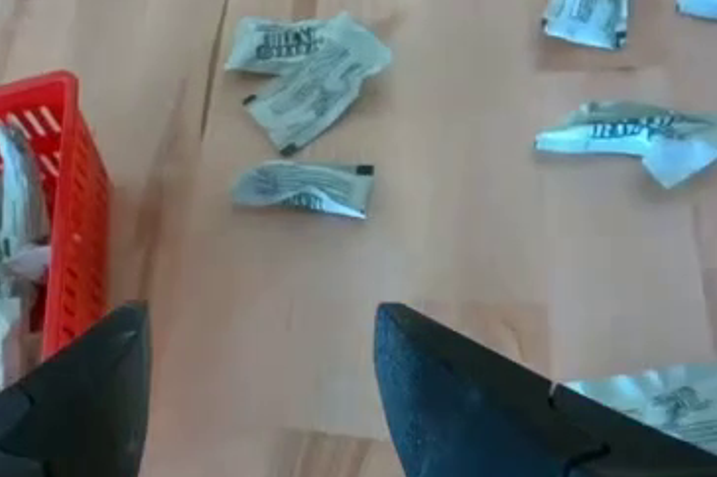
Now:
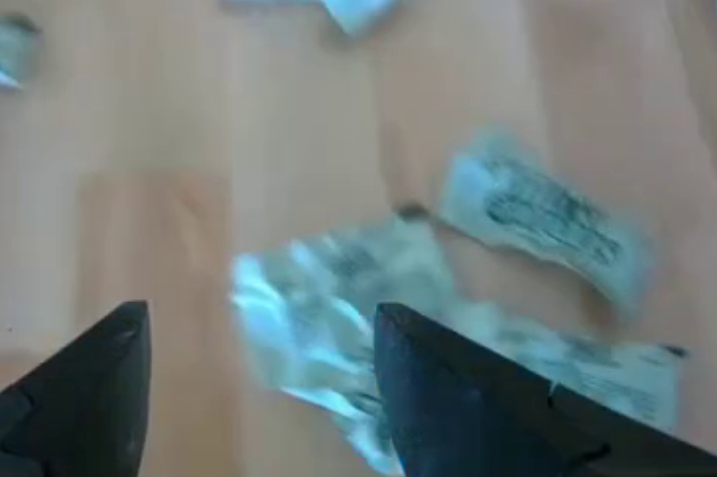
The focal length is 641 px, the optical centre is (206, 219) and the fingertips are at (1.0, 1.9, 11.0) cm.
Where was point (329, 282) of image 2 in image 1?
[655, 415]
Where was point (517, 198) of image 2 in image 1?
out of view
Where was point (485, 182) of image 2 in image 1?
out of view
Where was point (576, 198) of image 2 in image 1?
out of view
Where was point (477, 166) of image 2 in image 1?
out of view
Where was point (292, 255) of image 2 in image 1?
[617, 385]
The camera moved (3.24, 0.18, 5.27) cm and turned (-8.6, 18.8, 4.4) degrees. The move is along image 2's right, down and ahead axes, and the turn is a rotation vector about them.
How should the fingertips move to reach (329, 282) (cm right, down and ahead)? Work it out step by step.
Match in image 1: (655, 415)
Lens distortion: too large to triangulate
Depth ≈ 16.2 cm
Right of the camera = (x - centre x) * depth / focal length = (329 - 206) * 16.2 / 641 = 3.1 cm
Down from the camera = (y - centre y) * depth / focal length = (282 - 219) * 16.2 / 641 = 1.6 cm
From the fingertips = (right, down, depth) - fingertips = (3.1, 1.6, 16.2) - (1.0, 1.9, 11.0) = (2.1, -0.3, 5.2) cm
Between the fingers? no
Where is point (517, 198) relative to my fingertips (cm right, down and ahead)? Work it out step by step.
Match in image 1: out of view, so can't triangulate
Depth ≈ 16.4 cm
Right of the camera = (x - centre x) * depth / focal length = (517 - 206) * 16.4 / 641 = 8.0 cm
Down from the camera = (y - centre y) * depth / focal length = (198 - 219) * 16.4 / 641 = -0.5 cm
From the fingertips = (right, down, depth) - fingertips = (8.0, -0.5, 16.4) - (1.0, 1.9, 11.0) = (7.0, -2.4, 5.4) cm
Between the fingers? no
